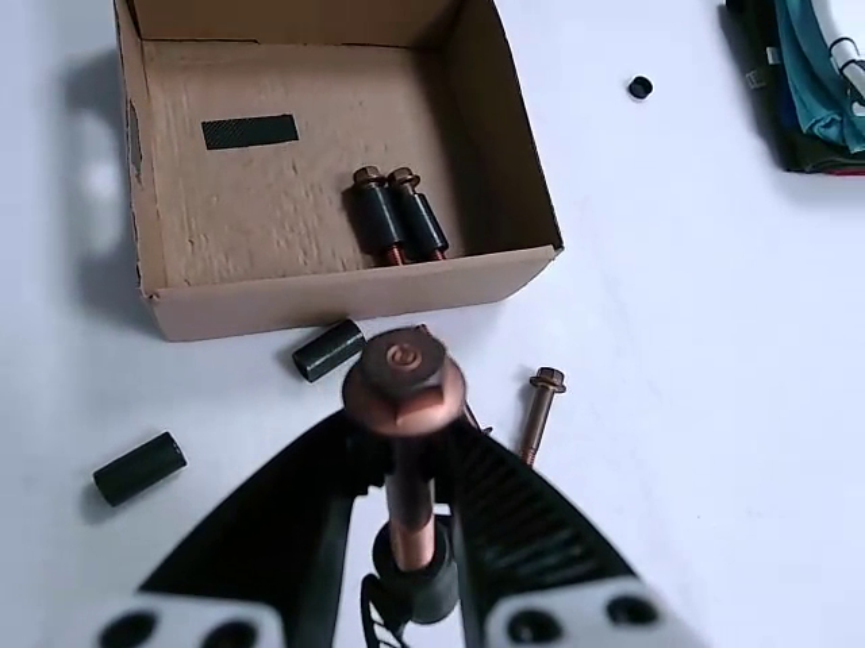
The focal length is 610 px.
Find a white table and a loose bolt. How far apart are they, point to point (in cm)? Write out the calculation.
White table: pixel (703, 407), depth ≈ 36.5 cm
Loose bolt: pixel (539, 412), depth ≈ 32.4 cm
Offset across the image ≈ 10.4 cm
Depth offset = 36.5 - 32.4 = 4.1 cm
Total distance = sqrt(offset across the image^2 + depth offset^2) = sqrt(10.4^2 + 4.1^2) = 11.2 cm
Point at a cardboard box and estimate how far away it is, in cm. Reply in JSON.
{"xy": [339, 289], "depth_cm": 27.0}
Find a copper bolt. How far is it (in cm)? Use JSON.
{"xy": [402, 371], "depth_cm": 11.1}
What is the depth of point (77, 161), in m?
0.31
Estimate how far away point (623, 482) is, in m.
0.34
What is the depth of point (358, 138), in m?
0.36
